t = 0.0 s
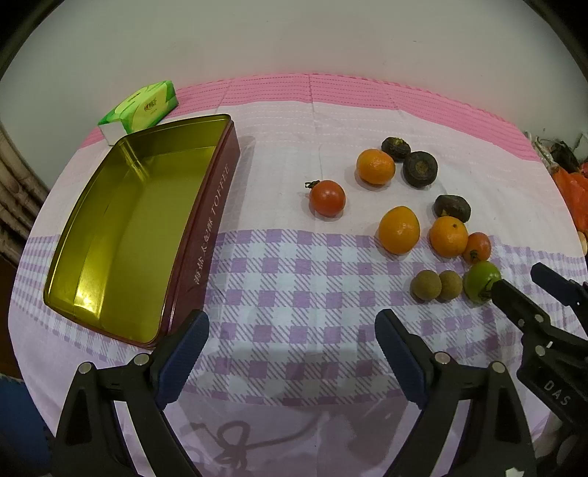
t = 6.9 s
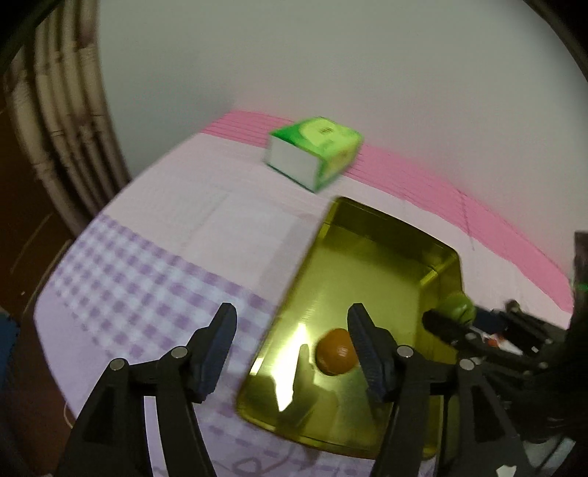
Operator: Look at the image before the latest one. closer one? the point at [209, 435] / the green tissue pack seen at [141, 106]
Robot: The point at [209, 435].
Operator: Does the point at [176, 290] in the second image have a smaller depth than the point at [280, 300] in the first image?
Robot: No.
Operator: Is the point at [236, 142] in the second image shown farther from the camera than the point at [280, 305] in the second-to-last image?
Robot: Yes.
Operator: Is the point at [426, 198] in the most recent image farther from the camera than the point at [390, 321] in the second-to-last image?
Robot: Yes.
